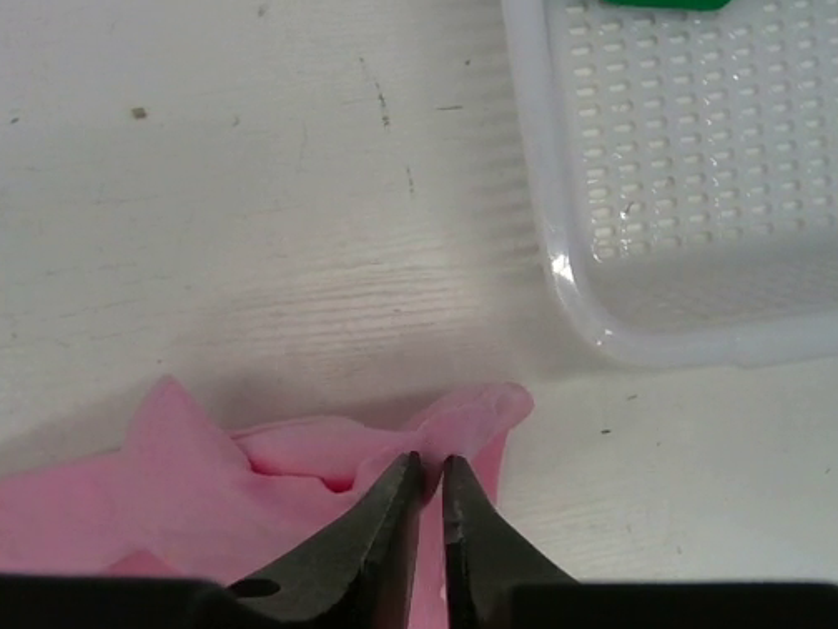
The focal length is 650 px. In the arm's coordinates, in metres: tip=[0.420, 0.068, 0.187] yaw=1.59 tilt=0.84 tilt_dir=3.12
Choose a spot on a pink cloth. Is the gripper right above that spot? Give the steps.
Pink cloth: pixel (197, 500)
Where the gripper would land: (429, 416)
Offset right in the picture ≈ -0.106 m
Offset up in the picture ≈ -0.037 m
Picture right, in the arm's axes = (cos(yaw), sin(yaw)) = (cos(1.59), sin(1.59)) = (-0.019, 1.000)
Picture up, in the arm's axes = (-sin(yaw), cos(yaw)) = (-1.000, -0.019)
Move = offset right * picture right + offset up * picture up = -0.106 * (-0.019, 1.000) + (-0.037) * (-1.000, -0.019) = (0.039, -0.105) m
Goal = tip + move = (0.420, 0.068) + (0.039, -0.105) = (0.459, -0.037) m
Length of the move = sqrt(0.039^2 + (-0.105)^2) = 0.112 m
Lined up (within 0.02 m)? 0.112 >= 0.02, so no
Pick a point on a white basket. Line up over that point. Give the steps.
White basket: pixel (762, 170)
Where the gripper would land: (429, 416)
Offset right in the picture ≈ 0.163 m
Offset up in the picture ≈ 0.121 m
Picture right, in the arm's axes = (cos(yaw), sin(yaw)) = (cos(1.59), sin(1.59)) = (-0.019, 1.000)
Picture up, in the arm's axes = (-sin(yaw), cos(yaw)) = (-1.000, -0.019)
Move = offset right * picture right + offset up * picture up = 0.163 * (-0.019, 1.000) + 0.121 * (-1.000, -0.019) = (-0.124, 0.161) m
Goal = tip + move = (0.420, 0.068) + (-0.124, 0.161) = (0.296, 0.229) m
Length of the move = sqrt((-0.124)^2 + 0.161^2) = 0.203 m
Lined up to begin with (within 0.02 m)? 0.203 >= 0.02, so no
